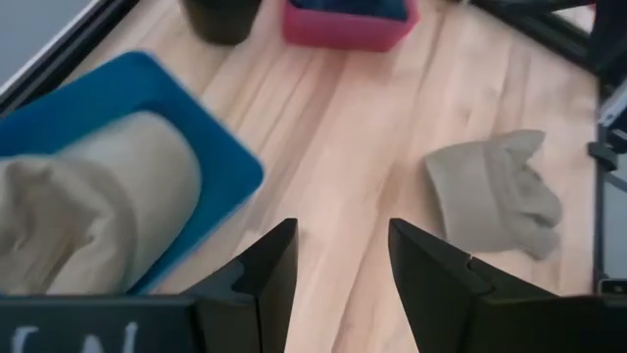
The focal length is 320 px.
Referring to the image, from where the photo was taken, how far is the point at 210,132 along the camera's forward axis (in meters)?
0.34

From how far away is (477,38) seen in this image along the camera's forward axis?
0.56 m

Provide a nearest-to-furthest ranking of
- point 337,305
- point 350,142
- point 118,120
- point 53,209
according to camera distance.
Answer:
point 53,209 → point 118,120 → point 337,305 → point 350,142

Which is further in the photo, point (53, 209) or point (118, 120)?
point (118, 120)

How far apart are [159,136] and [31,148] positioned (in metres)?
0.11

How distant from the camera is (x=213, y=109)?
15.26 inches

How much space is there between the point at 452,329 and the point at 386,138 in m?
0.39

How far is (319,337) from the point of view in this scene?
342mm

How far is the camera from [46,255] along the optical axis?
0.696 feet

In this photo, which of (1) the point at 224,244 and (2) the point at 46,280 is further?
(1) the point at 224,244

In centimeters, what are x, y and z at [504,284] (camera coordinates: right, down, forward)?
(3.7, 2.1, 6.2)

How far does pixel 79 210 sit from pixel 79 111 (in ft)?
0.48

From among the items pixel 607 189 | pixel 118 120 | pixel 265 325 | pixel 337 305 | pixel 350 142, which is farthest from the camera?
pixel 607 189

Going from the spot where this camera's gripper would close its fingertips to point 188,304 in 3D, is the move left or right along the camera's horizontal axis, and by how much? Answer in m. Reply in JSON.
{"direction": "left", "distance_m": 0.024}

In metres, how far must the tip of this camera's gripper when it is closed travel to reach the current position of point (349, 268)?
0.28

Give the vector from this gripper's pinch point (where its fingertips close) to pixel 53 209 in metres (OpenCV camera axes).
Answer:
(-0.183, 0.000, 0.096)

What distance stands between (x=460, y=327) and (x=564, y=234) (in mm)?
545

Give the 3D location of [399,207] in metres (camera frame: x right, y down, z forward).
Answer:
(0.109, 0.036, 0.415)

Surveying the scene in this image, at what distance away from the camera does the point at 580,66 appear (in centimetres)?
62.0

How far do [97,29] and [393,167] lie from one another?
1.303 ft

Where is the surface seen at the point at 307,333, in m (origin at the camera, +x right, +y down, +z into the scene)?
(-0.010, 0.166, 0.340)

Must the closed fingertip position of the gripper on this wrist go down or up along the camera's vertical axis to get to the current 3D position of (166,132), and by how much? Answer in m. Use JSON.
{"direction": "up", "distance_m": 0.065}

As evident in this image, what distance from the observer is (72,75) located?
0.35 m

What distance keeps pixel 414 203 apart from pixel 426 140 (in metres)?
0.10

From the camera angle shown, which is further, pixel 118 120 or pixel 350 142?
pixel 350 142

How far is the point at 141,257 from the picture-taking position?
0.25 metres

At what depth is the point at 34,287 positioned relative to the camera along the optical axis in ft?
0.70
